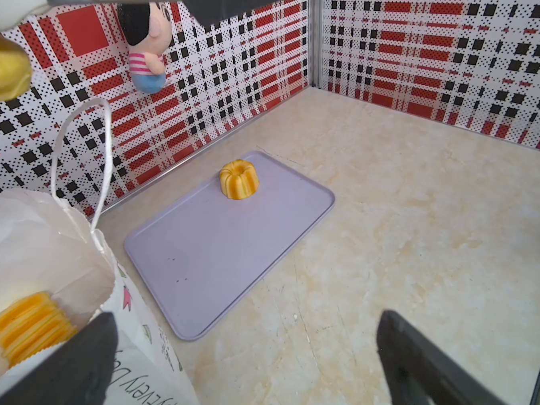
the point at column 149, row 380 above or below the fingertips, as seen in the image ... below
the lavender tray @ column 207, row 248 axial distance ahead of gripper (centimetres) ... 33
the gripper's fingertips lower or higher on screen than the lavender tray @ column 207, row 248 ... lower
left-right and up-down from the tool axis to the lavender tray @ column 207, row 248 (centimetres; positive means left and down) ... [+7, +26]
